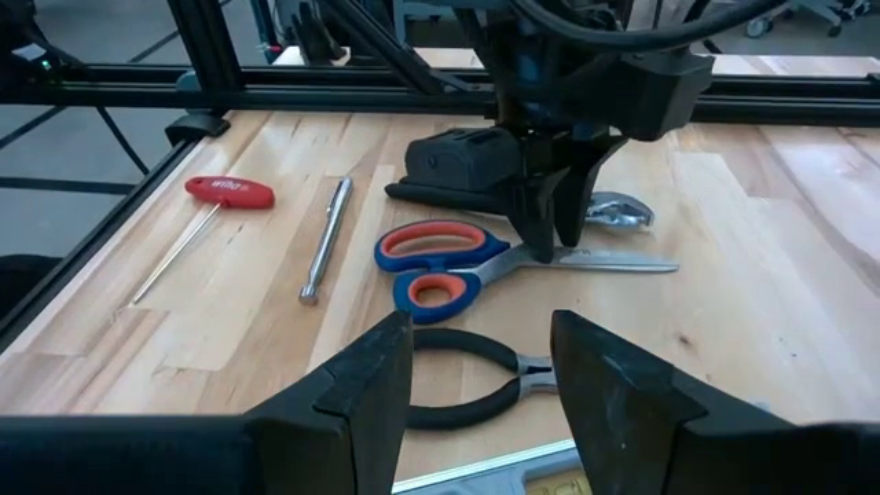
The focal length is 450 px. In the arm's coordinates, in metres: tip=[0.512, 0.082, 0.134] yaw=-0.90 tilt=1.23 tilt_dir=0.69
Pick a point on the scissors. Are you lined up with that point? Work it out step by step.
Scissors: at (454, 261)
Going straight down, the gripper lands: below the image
Error right in the image ≈ -0.008 m
Error up in the image ≈ 0.148 m
Image right, in the arm's axes = (cos(yaw), sin(yaw)) = (cos(-0.90), sin(-0.90)) = (0.622, -0.783)
Image up, in the arm's axes = (-sin(yaw), cos(yaw)) = (0.783, 0.622)
Move = error right × image right + error up × image up = -0.008 × (0.622, -0.783) + 0.148 × (0.783, 0.622) = (0.111, 0.098) m
Goal = tip + move = (0.512, 0.082) + (0.111, 0.098) = (0.623, 0.180) m
Distance to move = √(0.111² + 0.098²) = 0.148 m
Lined up (within 0.02 m)? 0.148 ≥ 0.02, so no
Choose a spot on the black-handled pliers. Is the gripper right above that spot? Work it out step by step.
Black-handled pliers: at (494, 403)
Going straight down, the gripper lands: below the image
Error right in the image ≈ 0.010 m
Error up in the image ≈ 0.050 m
Image right, in the arm's axes = (cos(yaw), sin(yaw)) = (cos(-0.90), sin(-0.90)) = (0.622, -0.783)
Image up, in the arm's axes = (-sin(yaw), cos(yaw)) = (0.783, 0.622)
Move = error right × image right + error up × image up = 0.010 × (0.622, -0.783) + 0.050 × (0.783, 0.622) = (0.045, 0.023) m
Goal = tip + move = (0.512, 0.082) + (0.045, 0.023) = (0.557, 0.105) m
Distance to move = √(0.045² + 0.023²) = 0.051 m
Lined up (within 0.02 m)? 0.051 ≥ 0.02, so no
